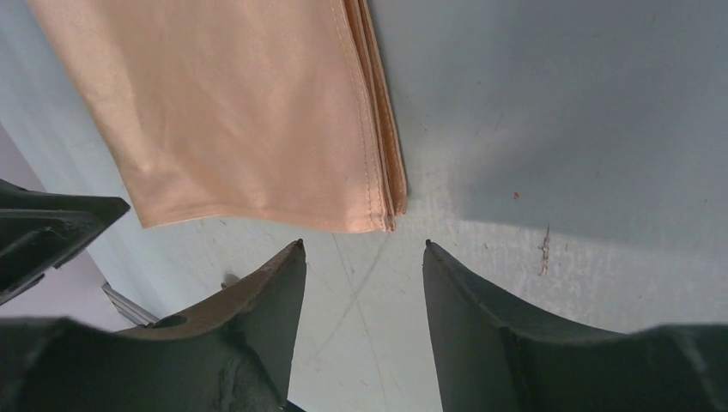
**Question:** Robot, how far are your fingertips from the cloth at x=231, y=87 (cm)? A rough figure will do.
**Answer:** 12

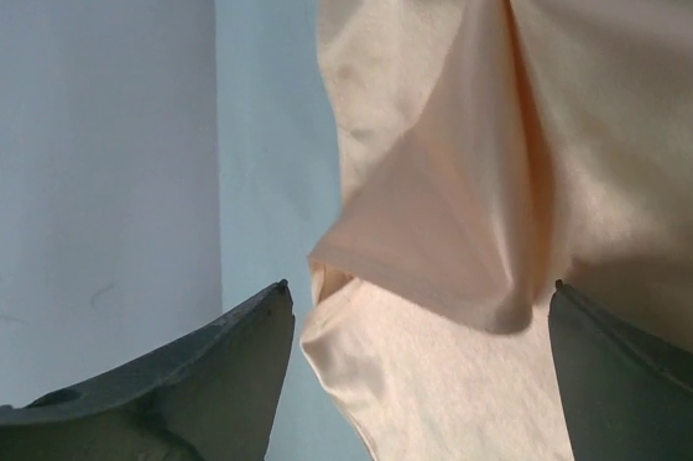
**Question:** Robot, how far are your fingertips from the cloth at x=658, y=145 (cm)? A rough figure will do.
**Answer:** 7

